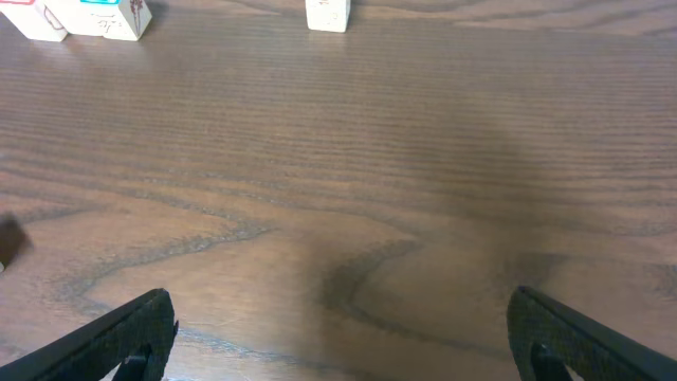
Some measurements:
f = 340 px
Estimate the camera's range to the point at 236,175. [metres] Just the number.
0.209
The point at 87,171 or the point at 498,262: which one is nearer the camera?
point at 498,262
Taking the point at 543,242 as the closer one, how much farther is the point at 452,118? [metres] Just the number.
0.039
What depth does the camera see the point at 76,283 at? [metres] Just the number.
0.181
distance from camera to the point at 495,141? [metres] Just the number.
0.218
